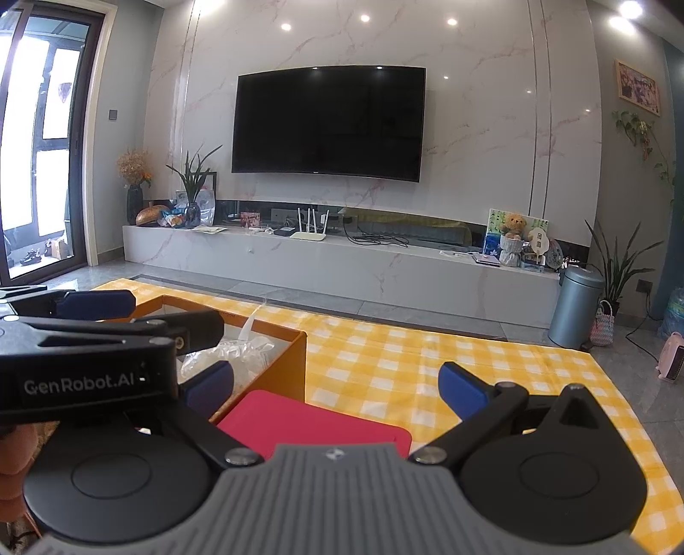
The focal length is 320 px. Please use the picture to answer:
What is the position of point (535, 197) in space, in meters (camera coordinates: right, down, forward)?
(1.161, -0.532, 1.565)

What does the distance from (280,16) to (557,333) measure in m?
2.614

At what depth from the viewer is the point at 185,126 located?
2033 millimetres

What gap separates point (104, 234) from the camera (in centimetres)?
215.3

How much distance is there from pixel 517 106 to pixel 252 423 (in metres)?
2.011

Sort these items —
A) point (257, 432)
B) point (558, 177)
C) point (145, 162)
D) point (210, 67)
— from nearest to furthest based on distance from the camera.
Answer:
1. point (257, 432)
2. point (558, 177)
3. point (210, 67)
4. point (145, 162)

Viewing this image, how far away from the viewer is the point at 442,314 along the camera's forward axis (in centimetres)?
165.4

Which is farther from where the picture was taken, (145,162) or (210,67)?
(145,162)

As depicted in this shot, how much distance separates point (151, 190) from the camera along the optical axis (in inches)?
90.26

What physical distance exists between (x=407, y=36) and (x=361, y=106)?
1.923 feet

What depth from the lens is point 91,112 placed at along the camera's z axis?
1.689 meters

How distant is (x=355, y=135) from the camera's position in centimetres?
165.9

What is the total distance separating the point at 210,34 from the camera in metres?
1.757

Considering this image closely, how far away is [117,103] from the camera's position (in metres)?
1.878

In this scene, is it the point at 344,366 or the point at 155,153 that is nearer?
the point at 344,366

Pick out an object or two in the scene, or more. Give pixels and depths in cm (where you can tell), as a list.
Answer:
- orange open box (285, 362): 27.9 cm
- yellow checked cloth (385, 362): 46.6 cm
- glass door (38, 162)

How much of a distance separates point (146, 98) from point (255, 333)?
293.0 centimetres

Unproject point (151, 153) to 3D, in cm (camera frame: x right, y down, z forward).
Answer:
(-155.8, -112.5, 218.4)
